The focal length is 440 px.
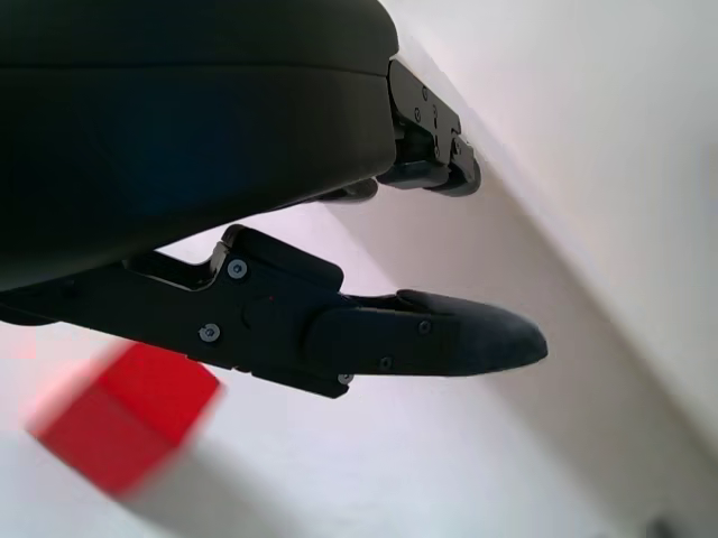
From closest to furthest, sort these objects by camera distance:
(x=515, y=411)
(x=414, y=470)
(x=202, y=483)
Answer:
(x=202, y=483)
(x=414, y=470)
(x=515, y=411)

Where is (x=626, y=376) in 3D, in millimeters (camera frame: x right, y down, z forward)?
(338, 140, 550)

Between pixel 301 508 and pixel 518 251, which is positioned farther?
pixel 518 251

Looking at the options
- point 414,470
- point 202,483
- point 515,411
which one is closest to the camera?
point 202,483

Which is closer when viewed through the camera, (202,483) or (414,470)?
(202,483)

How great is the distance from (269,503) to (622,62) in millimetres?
501

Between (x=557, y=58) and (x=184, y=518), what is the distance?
49.6 centimetres

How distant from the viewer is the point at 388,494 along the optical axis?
0.294 meters

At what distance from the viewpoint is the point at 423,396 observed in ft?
1.214

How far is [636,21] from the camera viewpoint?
42.1 cm

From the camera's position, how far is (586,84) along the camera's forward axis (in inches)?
17.76

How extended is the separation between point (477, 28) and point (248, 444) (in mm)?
429

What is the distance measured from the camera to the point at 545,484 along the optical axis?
445 mm

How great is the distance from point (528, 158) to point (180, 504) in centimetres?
45.1

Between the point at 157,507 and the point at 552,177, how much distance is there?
1.544ft

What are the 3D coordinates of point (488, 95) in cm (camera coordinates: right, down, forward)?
(13.7, -17.8, 46.2)

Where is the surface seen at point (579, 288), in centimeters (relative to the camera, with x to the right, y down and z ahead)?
(26.4, 2.8, 52.2)

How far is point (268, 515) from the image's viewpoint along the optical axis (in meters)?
0.225

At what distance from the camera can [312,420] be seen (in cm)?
29.1

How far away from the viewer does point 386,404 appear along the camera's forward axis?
34.4 cm

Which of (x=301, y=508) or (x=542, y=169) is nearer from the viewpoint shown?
(x=301, y=508)

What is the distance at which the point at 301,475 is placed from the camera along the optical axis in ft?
0.835

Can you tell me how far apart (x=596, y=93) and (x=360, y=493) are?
0.443 meters
